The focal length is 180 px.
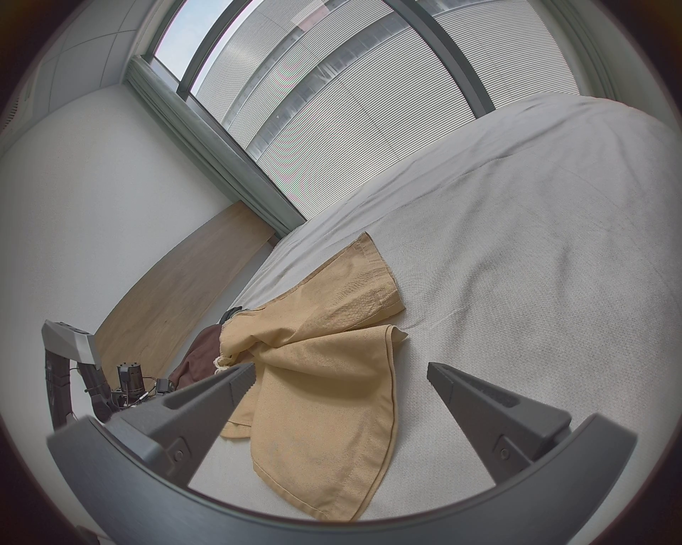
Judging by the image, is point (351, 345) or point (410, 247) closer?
point (351, 345)

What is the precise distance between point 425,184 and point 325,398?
479 mm

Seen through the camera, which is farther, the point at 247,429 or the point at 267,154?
the point at 267,154

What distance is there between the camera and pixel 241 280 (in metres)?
1.089

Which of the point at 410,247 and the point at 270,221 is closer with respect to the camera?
the point at 410,247

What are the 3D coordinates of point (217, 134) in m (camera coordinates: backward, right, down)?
(-0.960, -0.876, -0.981)

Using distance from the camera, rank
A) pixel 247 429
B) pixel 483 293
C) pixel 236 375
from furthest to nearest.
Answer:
pixel 247 429
pixel 483 293
pixel 236 375

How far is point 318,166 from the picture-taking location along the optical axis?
1.134 meters

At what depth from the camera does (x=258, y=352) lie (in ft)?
0.926

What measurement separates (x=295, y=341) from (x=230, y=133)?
1.640 meters

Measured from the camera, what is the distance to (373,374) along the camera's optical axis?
144 mm

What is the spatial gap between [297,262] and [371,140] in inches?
35.04

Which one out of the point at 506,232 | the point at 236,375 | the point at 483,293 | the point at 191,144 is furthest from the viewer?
the point at 191,144

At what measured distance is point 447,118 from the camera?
75.5 cm

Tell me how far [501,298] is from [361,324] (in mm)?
138

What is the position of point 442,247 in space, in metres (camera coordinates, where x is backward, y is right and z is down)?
(-0.223, 0.133, -0.033)

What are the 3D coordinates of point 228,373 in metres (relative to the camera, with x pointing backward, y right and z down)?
(-0.073, -0.054, 0.048)

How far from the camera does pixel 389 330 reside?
0.137 meters

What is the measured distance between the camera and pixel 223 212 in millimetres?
1153

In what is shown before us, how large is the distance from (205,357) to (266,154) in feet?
4.346

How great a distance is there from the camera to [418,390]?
127 millimetres

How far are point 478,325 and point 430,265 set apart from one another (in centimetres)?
10.3

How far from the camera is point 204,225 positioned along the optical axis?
39.97 inches
